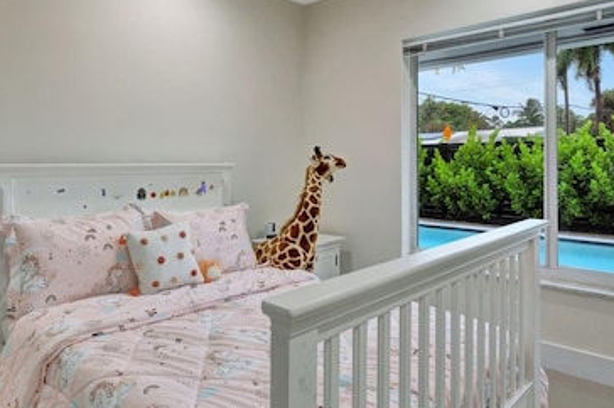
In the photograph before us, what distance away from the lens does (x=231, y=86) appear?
3383 mm

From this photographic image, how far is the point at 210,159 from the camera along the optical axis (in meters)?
3.28

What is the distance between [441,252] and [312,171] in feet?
5.74

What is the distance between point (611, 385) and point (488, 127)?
1.62m

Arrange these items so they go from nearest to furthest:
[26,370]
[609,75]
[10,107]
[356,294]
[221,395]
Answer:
[356,294] < [221,395] < [26,370] < [10,107] < [609,75]

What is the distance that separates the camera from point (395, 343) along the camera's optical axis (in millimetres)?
1680

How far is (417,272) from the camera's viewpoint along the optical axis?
121 centimetres

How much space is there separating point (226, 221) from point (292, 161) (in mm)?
1264

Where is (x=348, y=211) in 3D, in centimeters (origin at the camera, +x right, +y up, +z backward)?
(31, -5, -376)

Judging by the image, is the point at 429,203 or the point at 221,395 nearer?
the point at 221,395

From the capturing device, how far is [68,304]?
6.76ft

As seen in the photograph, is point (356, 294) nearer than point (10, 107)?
Yes

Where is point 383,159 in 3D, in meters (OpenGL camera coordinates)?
(0.55, 0.34, -3.51)

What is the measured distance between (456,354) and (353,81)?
2.58 m

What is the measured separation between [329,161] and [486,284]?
1516mm

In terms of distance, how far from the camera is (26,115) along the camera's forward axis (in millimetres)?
2383

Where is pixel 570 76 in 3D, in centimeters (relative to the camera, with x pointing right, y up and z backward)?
(157, 77, -289)

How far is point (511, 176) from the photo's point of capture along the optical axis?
317 cm

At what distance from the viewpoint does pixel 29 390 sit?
66.2 inches

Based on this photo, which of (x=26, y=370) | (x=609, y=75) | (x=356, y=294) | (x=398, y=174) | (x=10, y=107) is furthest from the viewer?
(x=398, y=174)

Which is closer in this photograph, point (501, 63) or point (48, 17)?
point (48, 17)

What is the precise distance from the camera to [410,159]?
351 centimetres

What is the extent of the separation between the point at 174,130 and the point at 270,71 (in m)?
1.02
